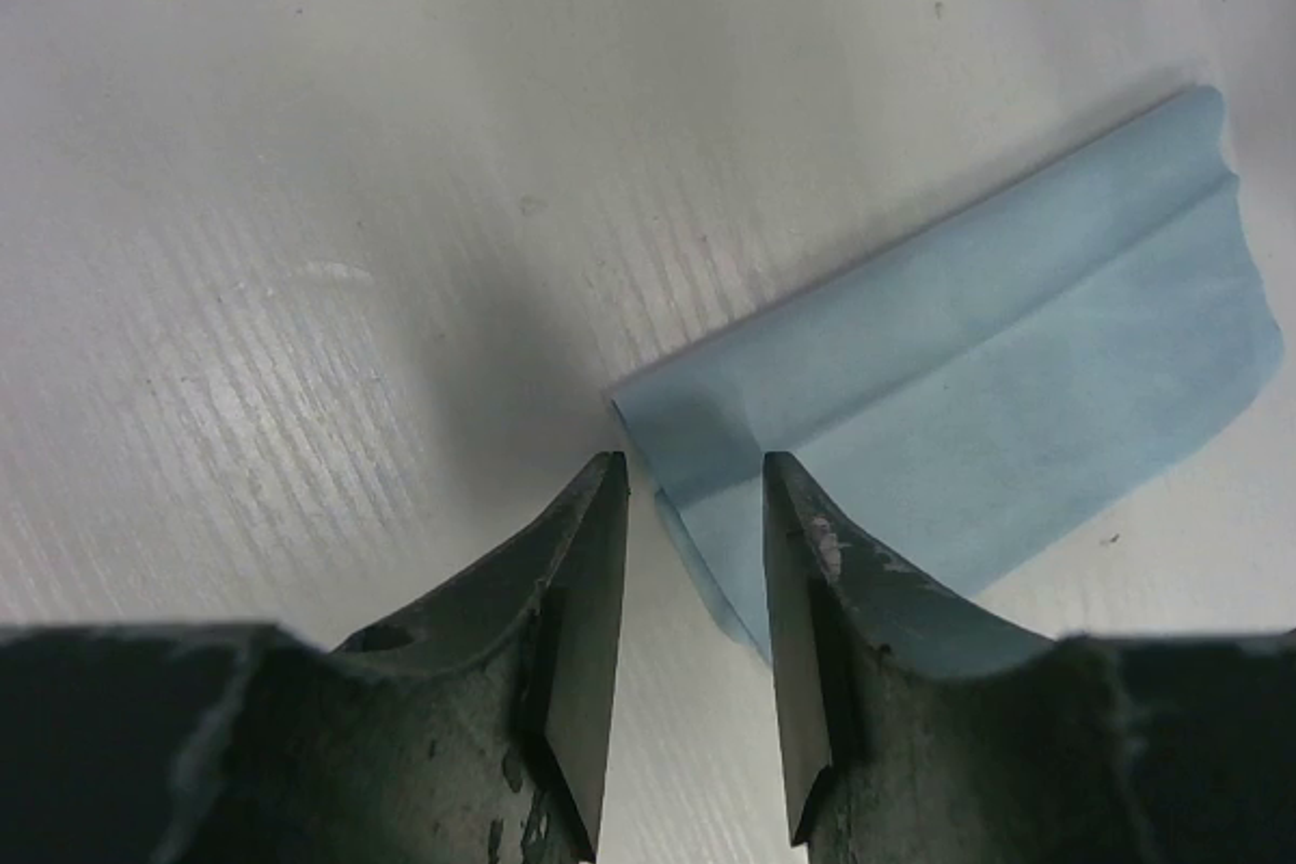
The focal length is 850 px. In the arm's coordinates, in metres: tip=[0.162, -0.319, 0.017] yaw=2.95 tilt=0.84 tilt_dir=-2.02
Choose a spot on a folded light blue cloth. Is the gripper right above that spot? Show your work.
Folded light blue cloth: pixel (994, 366)
Going straight down, the gripper lands at: (687, 469)
Error right in the image: about 0.064 m
Error up in the image: about 0.016 m
Image right, in the arm's axes = (cos(yaw), sin(yaw)) = (cos(2.95), sin(2.95)) = (-0.982, 0.190)
Image up, in the arm's axes = (-sin(yaw), cos(yaw)) = (-0.190, -0.982)
Move = error right * image right + error up * image up = 0.064 * (-0.982, 0.190) + 0.016 * (-0.190, -0.982) = (-0.066, -0.004) m
New position = tip + move = (0.162, -0.319) + (-0.066, -0.004) = (0.096, -0.323) m
Distance to move = sqrt((-0.066)^2 + (-0.004)^2) = 0.066 m
Lined up (within 0.02 m)? 0.066 >= 0.02, so no
